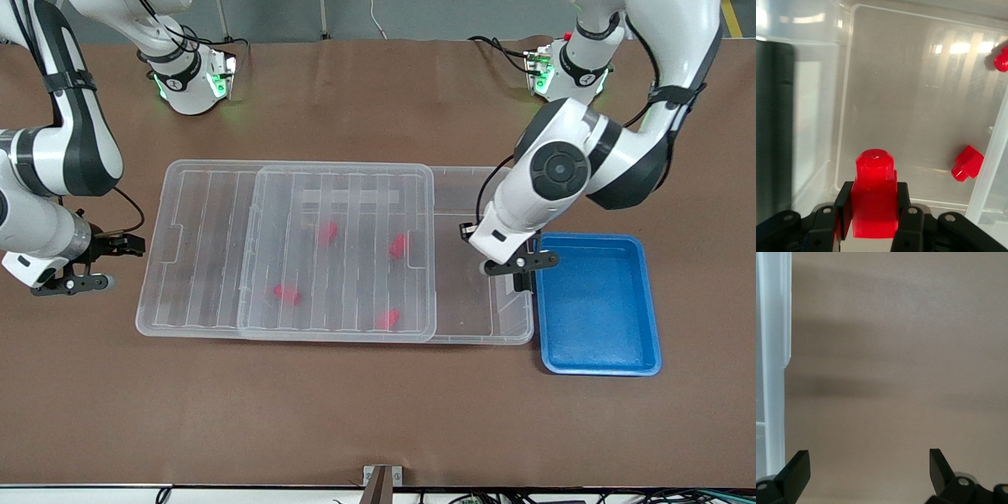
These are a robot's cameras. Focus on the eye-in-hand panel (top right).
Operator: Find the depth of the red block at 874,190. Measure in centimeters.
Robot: 13.9 centimeters.
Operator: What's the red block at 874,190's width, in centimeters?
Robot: 3.0 centimeters.
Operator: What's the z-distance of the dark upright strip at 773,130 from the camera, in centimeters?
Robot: 17.0 centimeters.
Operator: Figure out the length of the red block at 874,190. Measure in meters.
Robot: 0.060 meters.
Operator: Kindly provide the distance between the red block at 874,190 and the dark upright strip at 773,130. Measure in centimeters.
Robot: 9.6 centimeters.
